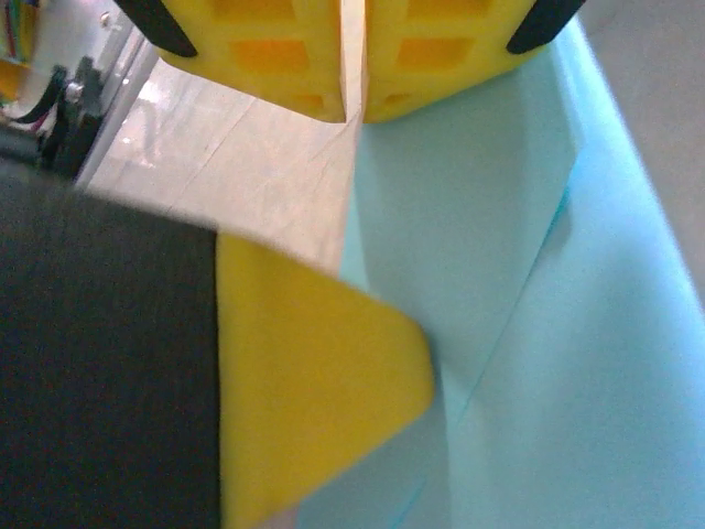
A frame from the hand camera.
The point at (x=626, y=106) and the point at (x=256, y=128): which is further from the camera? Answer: the point at (x=256, y=128)
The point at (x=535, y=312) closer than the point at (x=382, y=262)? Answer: yes
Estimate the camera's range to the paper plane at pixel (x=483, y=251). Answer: approx. 71 millimetres
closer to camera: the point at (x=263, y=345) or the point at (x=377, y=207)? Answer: the point at (x=263, y=345)
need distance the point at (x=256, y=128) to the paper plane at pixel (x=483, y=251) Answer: approx. 88 millimetres
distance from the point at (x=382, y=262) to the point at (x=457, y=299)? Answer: approx. 19 millimetres
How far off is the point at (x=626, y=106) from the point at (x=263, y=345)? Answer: approx. 58 millimetres
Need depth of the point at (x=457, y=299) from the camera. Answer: approx. 73 millimetres
